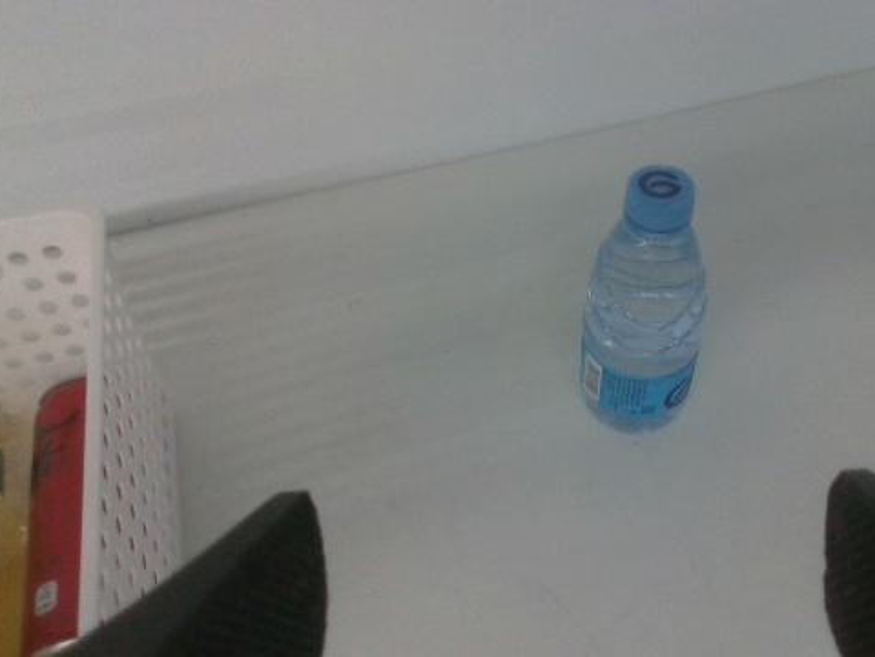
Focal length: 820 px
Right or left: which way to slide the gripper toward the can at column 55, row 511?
Left

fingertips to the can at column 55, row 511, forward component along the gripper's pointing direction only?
About 22.3 centimeters

